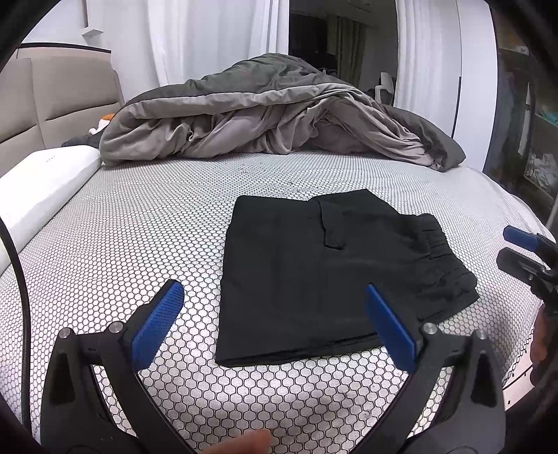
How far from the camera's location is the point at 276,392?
0.155 m

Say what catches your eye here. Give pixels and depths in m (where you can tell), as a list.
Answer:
- crumpled grey duvet [272,122]: 0.664 m
- honeycomb-patterned bed sheet [139,244]
- white pillow [42,181]

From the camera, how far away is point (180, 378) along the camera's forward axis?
0.509 feet

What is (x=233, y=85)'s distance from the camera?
0.595 metres

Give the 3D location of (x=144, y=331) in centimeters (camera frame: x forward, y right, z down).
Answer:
(6.6, -5.1, 4.3)

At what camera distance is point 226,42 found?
1.187 metres

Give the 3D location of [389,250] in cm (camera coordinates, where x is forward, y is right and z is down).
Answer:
(32.7, 19.2, 4.5)

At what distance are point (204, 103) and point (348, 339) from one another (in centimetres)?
67.0

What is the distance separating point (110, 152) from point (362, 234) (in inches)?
31.79

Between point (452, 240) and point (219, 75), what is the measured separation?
0.873 metres

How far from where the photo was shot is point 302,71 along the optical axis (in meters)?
0.663

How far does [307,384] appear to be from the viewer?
0.163 metres

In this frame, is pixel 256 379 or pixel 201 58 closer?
pixel 256 379

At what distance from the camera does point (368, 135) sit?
0.734 m

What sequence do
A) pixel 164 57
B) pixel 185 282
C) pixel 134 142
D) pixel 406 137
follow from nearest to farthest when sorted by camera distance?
pixel 185 282, pixel 134 142, pixel 406 137, pixel 164 57

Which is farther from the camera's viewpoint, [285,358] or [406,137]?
[406,137]

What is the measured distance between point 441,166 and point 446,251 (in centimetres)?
77.4

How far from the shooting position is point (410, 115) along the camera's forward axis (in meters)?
0.840
